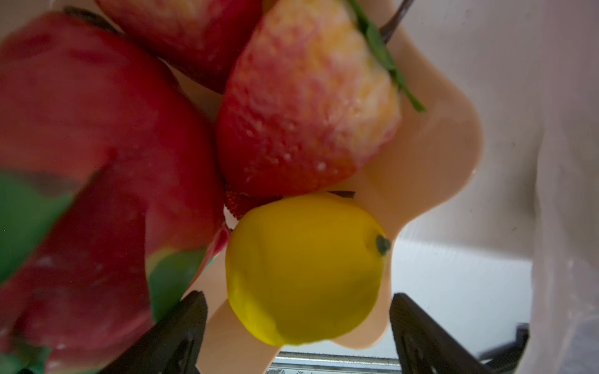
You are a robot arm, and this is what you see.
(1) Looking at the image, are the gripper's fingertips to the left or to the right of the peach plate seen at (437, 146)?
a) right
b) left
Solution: b) left
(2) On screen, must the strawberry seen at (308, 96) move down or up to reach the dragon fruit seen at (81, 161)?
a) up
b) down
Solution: b) down
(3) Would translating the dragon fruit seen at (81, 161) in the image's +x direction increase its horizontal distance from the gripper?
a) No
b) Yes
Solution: a) No
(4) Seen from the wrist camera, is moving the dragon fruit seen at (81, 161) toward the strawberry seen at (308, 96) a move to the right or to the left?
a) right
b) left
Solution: a) right
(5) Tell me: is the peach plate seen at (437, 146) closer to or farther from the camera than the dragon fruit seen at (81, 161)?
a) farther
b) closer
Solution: a) farther
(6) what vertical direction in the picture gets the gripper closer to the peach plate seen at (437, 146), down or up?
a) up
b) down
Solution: a) up
